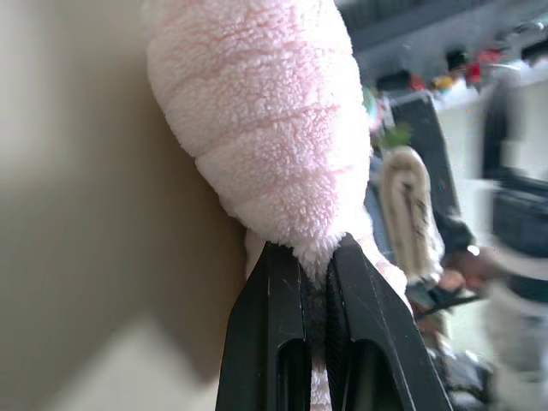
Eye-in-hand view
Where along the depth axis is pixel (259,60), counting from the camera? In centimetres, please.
Its depth is about 6.4 cm.

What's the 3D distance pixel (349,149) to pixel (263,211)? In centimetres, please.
Around 2.2 cm, point to point.

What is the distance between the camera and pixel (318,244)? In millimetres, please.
That's 71 mm.

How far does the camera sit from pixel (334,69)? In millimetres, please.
70 mm or so.

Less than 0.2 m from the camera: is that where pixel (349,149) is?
Yes

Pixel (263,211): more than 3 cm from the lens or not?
Yes

